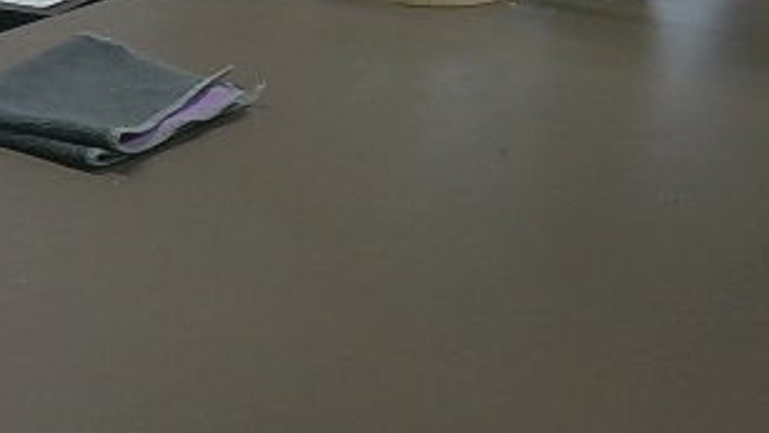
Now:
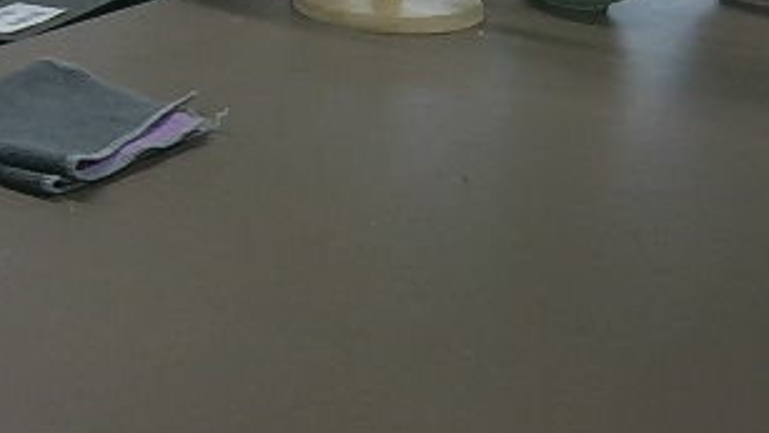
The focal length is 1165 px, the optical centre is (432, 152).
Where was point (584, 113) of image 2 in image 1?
[619, 85]
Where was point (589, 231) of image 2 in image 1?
[627, 202]
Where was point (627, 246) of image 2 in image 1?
[665, 217]
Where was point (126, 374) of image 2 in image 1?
[175, 343]
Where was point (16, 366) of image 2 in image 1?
[67, 335]
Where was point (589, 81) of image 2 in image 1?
[623, 53]
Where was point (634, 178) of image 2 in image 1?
[671, 150]
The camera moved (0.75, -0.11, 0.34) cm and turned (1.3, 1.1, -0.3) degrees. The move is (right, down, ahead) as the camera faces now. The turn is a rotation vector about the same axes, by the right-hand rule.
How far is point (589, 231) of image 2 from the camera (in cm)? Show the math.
In image 1: (627, 202)
Lens distortion: small
Corrected for the turn = (627, 202) rotated by (-1.3, -1.1, 0.3) degrees = (604, 229)
Disparity in x = 604 − 589 = 15 px
Pixels from centre = 604 − 432 = 172 px
Depth = (focal length × move right − pixels from centre × move ahead) / disparity = (1165 × 0.75 − 172 × 0.34) / 15 = (873.75 − 58.48) / 15 = 815.27 / 15 = 54.4 cm
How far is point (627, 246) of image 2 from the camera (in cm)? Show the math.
In image 1: (665, 217)
Lens distortion: small
Corrected for the turn = (665, 217) rotated by (-1.3, -1.1, 0.3) degrees = (642, 244)
Disparity in x = 642 − 627 = 15 px
Pixels from centre = 642 − 432 = 210 px
Depth = (focal length × move right − pixels from centre × move ahead) / disparity = (1165 × 0.75 − 210 × 0.34) / 15 = (873.75 − 71.4) / 15 = 802.35 / 15 = 53.5 cm
